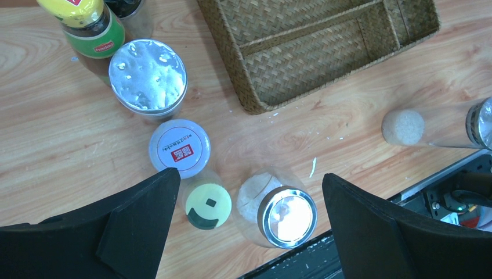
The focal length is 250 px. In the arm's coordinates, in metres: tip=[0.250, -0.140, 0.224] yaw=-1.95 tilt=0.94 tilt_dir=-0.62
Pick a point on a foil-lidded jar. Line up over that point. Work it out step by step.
Foil-lidded jar: pixel (147, 71)
Spot straight below the gripper: (205, 158)
Offset right in the picture ≈ -0.064 m
Offset up in the picture ≈ 0.072 m
Picture right, in the arm's axes = (cos(yaw), sin(yaw)) = (cos(-1.95), sin(-1.95)) = (-0.370, -0.929)
Picture up, in the arm's axes = (-sin(yaw), cos(yaw)) = (0.929, -0.370)
Move = offset right × picture right + offset up × picture up = -0.064 × (-0.370, -0.929) + 0.072 × (0.929, -0.370) = (0.091, 0.033) m
New position = tip + move = (0.250, -0.140) + (0.091, 0.033) = (0.341, -0.107) m
Distance to move = √(0.091² + 0.033²) = 0.097 m
Lined up already (within 0.02 m)? 0.097 ≥ 0.02, so no
